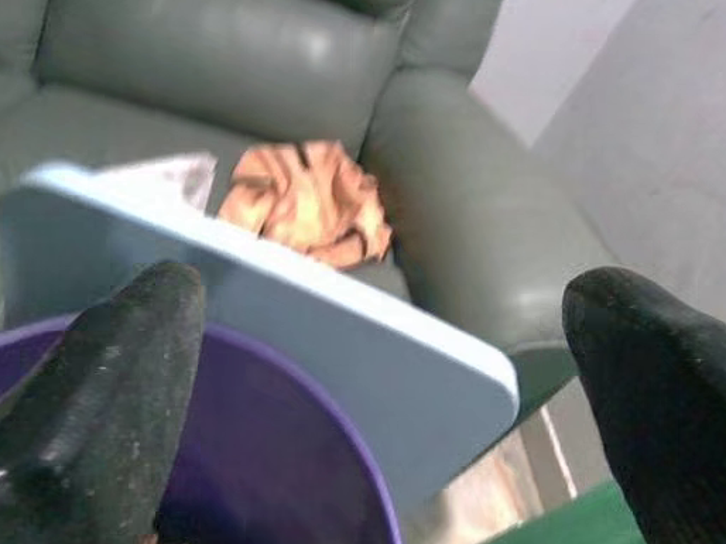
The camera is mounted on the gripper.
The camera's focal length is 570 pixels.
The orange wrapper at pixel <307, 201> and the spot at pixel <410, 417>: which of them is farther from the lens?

the orange wrapper at pixel <307, 201>

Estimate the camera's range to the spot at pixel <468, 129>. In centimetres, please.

87.2 centimetres

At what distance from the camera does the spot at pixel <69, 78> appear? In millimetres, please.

842 millimetres

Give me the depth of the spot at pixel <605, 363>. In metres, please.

0.091 metres

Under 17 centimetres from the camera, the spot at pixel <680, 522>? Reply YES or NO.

YES

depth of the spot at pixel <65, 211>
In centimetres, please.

35.9 centimetres

